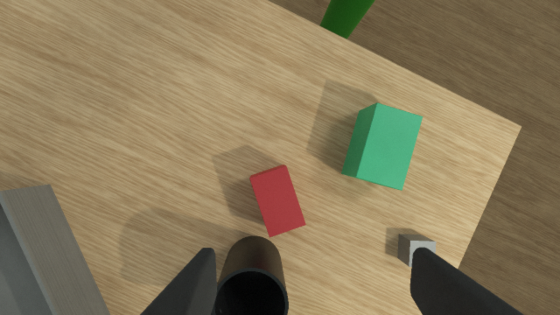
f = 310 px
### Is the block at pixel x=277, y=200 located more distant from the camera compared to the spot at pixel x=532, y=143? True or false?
false

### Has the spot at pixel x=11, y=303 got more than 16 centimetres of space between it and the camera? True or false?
true

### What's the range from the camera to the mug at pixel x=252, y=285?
~36.0 centimetres

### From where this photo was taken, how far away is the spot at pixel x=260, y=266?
~26.6 centimetres

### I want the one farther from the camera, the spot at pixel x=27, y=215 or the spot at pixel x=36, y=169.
the spot at pixel x=36, y=169

